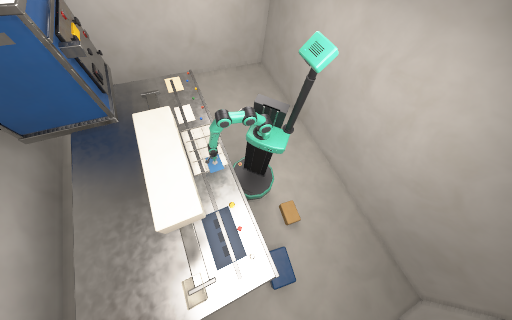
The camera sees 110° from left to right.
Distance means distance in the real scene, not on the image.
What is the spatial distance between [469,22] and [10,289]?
3.643 m

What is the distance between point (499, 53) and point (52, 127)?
314.6 cm

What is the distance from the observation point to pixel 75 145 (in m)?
1.525

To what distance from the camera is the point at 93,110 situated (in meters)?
1.511

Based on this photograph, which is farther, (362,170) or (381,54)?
(362,170)

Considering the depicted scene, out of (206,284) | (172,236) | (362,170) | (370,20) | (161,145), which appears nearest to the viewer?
(206,284)

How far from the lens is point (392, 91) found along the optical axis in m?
1.622

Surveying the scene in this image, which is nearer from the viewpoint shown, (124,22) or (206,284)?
(206,284)

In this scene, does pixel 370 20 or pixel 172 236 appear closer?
pixel 172 236

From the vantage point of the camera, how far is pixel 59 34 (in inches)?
45.51

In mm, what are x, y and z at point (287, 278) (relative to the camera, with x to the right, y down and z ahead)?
(326, 1227, 1864)

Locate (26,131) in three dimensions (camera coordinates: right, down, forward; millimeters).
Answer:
(-1823, -226, 1430)

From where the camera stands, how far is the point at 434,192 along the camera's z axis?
1575 millimetres

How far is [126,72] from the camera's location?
2800mm

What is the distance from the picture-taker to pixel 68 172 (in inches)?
88.25

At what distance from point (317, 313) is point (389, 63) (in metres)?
2.513

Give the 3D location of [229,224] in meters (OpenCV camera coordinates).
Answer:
(-0.201, 0.490, 1.366)

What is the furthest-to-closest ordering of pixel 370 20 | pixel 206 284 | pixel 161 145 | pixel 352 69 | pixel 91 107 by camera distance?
pixel 352 69, pixel 370 20, pixel 91 107, pixel 161 145, pixel 206 284

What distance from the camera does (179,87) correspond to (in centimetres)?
195.1

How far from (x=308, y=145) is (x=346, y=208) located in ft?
3.454

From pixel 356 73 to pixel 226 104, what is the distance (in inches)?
76.36

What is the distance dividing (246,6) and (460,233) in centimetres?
367.5

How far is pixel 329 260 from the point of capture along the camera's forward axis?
6.942 ft
